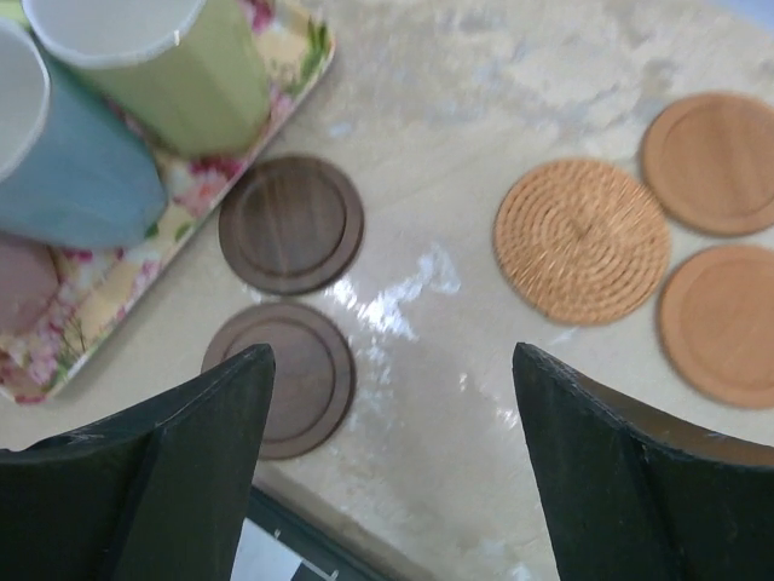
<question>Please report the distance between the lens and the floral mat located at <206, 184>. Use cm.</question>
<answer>approx. 30.0 cm</answer>
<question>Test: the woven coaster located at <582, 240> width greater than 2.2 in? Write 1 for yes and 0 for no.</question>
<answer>1</answer>
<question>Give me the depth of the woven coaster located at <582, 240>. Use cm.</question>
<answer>approx. 27.3 cm</answer>
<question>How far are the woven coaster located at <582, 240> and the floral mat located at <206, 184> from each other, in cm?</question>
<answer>approx. 23.2 cm</answer>
